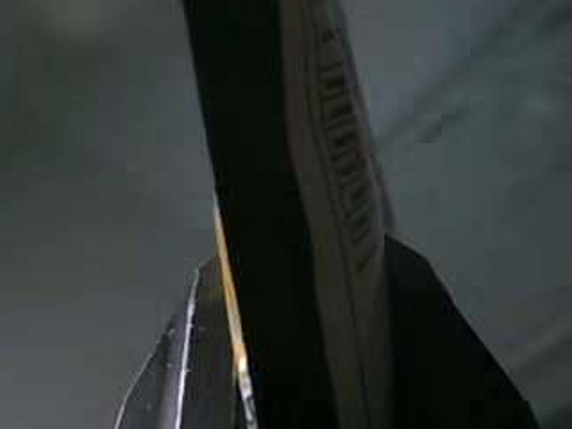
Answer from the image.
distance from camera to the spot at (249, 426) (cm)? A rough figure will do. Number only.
6
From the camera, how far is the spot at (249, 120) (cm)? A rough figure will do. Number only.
6
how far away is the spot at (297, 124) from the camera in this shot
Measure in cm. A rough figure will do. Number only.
6
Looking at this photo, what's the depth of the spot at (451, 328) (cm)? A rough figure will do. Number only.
8
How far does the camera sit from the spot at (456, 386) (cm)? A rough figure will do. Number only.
7
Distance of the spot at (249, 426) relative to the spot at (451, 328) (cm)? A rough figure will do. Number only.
2
